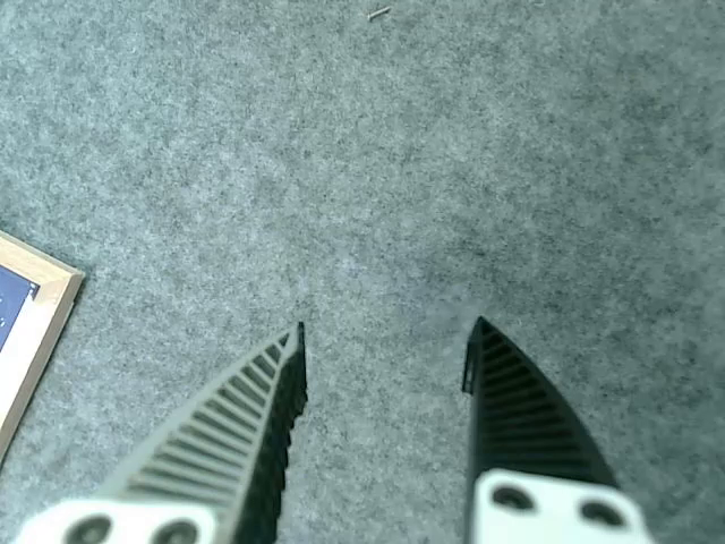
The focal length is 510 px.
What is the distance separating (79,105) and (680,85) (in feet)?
0.70

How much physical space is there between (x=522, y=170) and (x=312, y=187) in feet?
0.24

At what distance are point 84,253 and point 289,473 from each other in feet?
0.36

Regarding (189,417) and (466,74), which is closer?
(189,417)

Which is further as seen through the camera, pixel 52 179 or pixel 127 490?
pixel 52 179

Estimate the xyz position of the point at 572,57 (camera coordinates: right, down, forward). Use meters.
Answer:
(0.076, -0.072, 0.178)

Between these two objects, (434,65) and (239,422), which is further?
(434,65)

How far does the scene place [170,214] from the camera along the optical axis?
0.19m

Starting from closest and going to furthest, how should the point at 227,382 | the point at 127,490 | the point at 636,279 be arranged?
the point at 127,490 < the point at 227,382 < the point at 636,279

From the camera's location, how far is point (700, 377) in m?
0.18

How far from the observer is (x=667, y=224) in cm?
17.6

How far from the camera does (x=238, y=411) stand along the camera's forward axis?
9.8 centimetres

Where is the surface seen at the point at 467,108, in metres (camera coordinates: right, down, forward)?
(0.041, -0.055, 0.182)

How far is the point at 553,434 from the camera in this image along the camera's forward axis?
89mm

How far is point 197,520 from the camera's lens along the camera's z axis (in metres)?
0.07

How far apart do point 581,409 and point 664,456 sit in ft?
0.12

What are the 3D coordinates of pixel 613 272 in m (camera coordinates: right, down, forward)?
(0.090, 0.002, 0.178)

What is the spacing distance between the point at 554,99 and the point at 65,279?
18.4 cm

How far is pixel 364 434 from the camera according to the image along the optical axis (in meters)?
0.18

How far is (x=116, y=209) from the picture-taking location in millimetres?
192

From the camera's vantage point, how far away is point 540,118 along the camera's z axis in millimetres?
179

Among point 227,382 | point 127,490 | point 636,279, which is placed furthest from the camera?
point 636,279

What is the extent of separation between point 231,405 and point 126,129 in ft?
0.43
